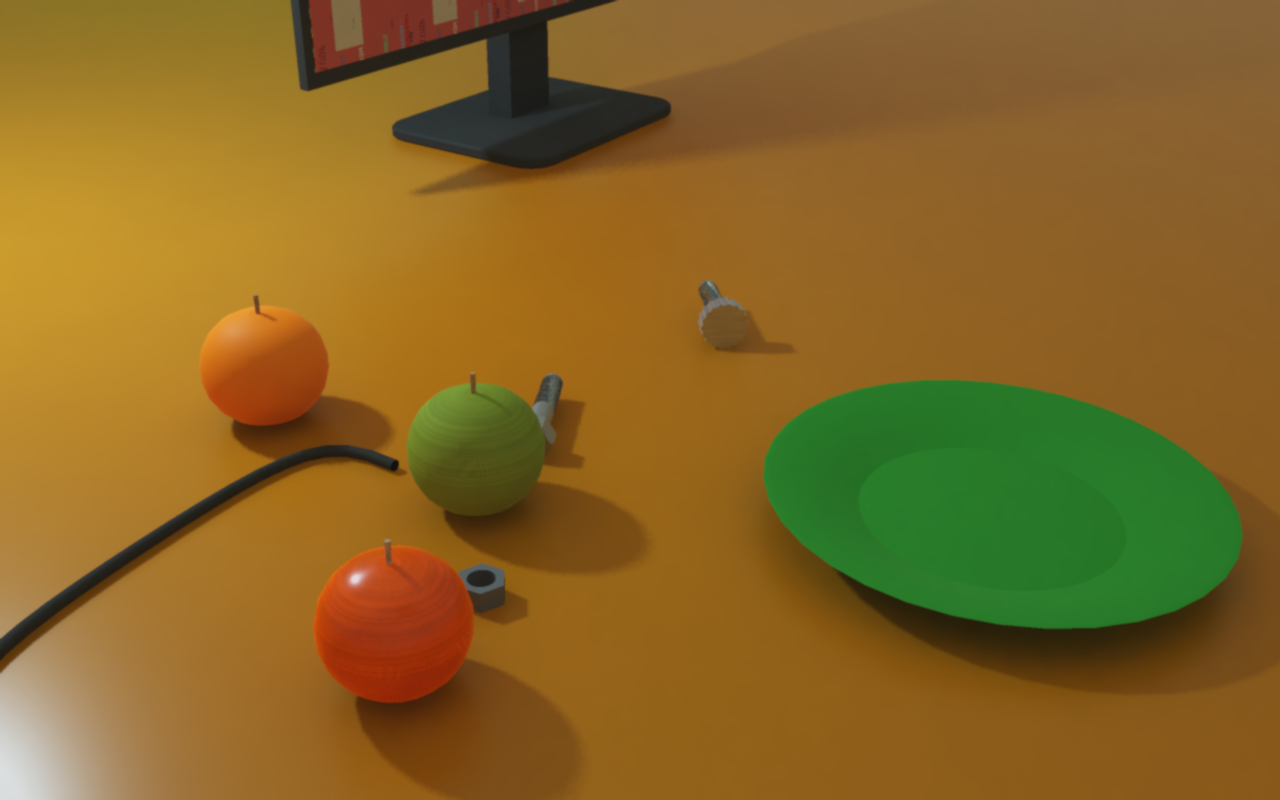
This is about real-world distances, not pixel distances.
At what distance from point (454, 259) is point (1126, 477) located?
0.465 m

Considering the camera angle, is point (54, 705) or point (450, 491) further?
point (450, 491)

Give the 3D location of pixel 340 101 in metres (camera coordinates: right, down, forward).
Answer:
(-0.280, -0.279, 1.246)

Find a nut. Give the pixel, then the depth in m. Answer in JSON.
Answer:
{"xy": [484, 586], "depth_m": 0.573}

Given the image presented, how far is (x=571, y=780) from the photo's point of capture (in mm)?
474

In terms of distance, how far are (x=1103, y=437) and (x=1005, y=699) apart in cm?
20.5

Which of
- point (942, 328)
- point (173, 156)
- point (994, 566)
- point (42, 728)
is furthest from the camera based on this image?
point (173, 156)

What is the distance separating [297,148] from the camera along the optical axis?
1.117 m

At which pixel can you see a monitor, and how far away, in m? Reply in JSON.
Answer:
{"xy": [515, 66], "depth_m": 1.152}

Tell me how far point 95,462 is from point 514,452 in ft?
0.739

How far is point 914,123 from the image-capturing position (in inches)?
47.52

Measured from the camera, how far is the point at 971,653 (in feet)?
1.772

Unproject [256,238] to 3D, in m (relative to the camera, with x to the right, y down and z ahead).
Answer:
(-0.269, -0.113, 0.934)

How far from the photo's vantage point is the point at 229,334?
0.668 m

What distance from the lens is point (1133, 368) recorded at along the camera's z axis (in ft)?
2.532

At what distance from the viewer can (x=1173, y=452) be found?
2.130 feet

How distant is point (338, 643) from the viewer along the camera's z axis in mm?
482

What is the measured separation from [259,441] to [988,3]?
1.295m

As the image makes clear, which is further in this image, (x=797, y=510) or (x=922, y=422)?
(x=922, y=422)
